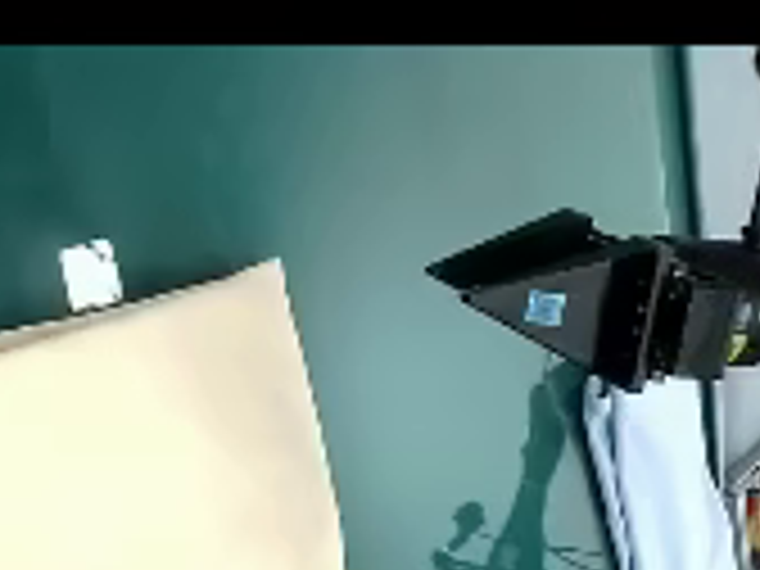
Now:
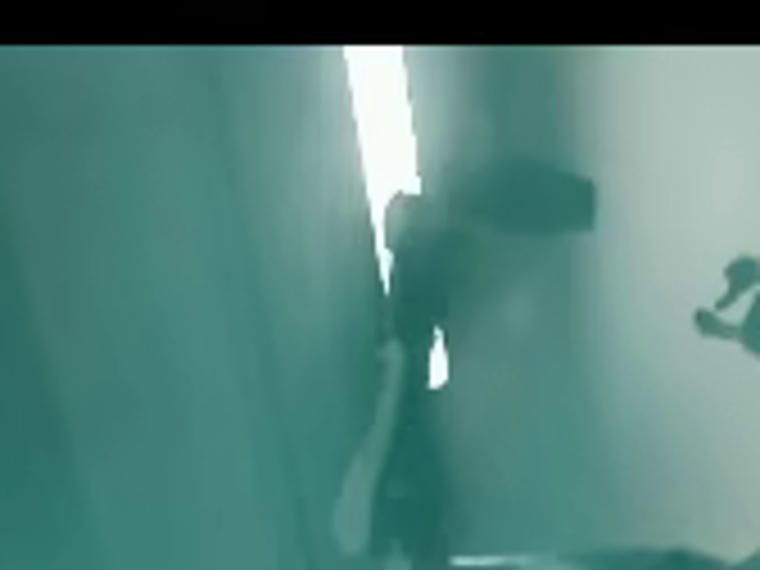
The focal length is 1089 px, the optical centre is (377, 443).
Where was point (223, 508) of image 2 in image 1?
out of view
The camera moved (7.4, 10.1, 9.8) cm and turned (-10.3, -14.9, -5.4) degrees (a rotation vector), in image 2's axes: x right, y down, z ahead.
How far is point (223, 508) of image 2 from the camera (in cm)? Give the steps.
Same point in image 1: out of view, so can't triangulate
Depth by eye ~ 43.3 cm
